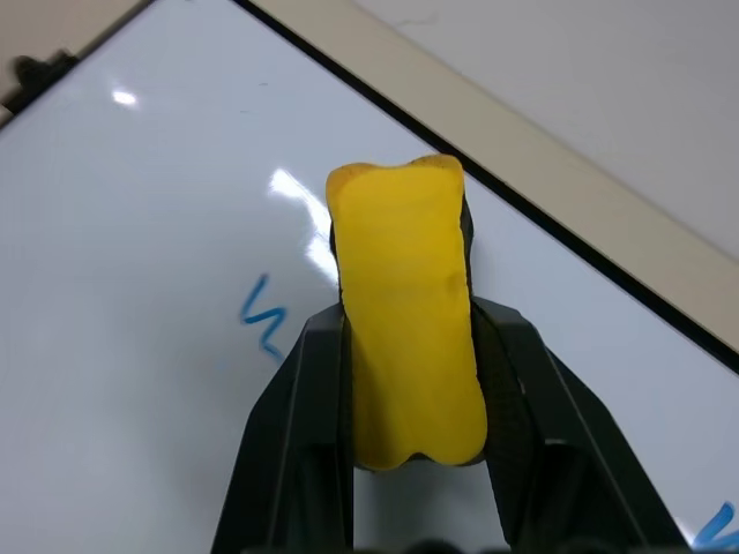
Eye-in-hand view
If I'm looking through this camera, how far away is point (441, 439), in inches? 3.1 inches
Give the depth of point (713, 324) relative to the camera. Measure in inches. 4.8 inches
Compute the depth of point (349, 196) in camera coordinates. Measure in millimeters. 99 millimeters
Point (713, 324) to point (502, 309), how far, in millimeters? 75 millimeters
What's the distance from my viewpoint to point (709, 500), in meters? 0.109 meters
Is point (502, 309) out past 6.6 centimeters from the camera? Yep
